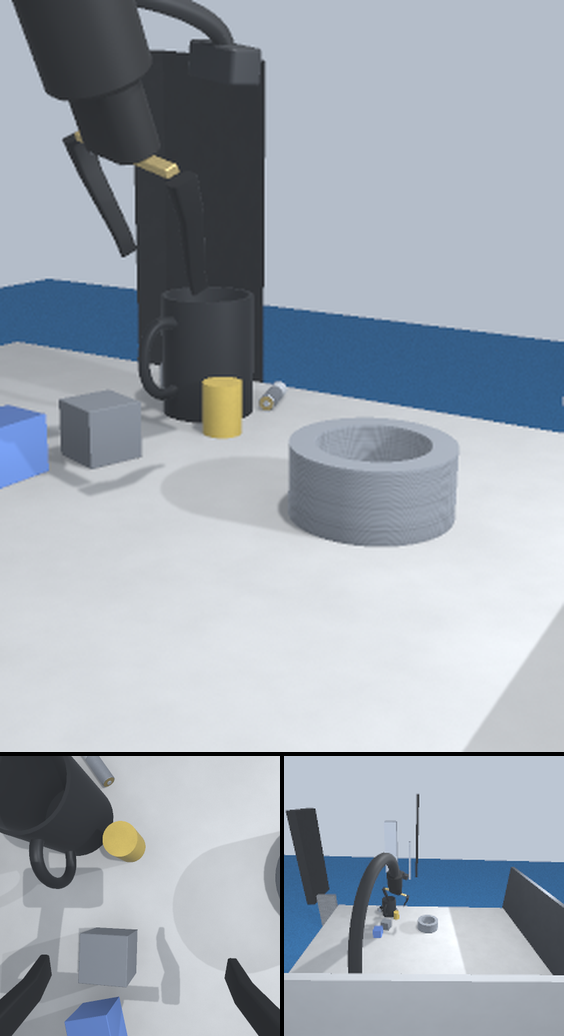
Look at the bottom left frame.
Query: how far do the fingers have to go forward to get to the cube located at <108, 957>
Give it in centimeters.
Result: Around 8.8 centimeters.
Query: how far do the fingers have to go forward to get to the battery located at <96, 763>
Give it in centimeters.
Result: Around 19.8 centimeters.
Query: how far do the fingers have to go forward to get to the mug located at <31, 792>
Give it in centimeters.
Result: Around 17.2 centimeters.
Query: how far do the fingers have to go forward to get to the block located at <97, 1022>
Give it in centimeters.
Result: Around 6.6 centimeters.
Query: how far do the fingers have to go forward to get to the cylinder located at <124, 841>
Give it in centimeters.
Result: Around 13.0 centimeters.
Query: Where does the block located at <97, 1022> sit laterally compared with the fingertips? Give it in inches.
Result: Left by 1.5 inches.
